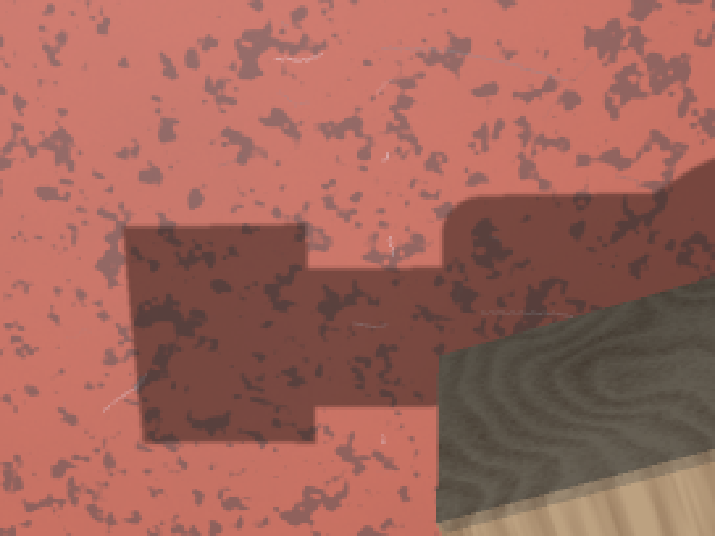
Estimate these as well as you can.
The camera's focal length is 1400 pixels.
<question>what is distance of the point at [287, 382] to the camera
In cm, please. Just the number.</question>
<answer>22</answer>
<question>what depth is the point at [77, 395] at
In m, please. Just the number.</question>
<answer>0.22</answer>
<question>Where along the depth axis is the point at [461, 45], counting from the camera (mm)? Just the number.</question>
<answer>192</answer>
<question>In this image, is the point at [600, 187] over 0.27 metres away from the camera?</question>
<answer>no</answer>
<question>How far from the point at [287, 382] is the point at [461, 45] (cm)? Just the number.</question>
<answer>6</answer>
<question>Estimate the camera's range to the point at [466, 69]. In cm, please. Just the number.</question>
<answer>19</answer>
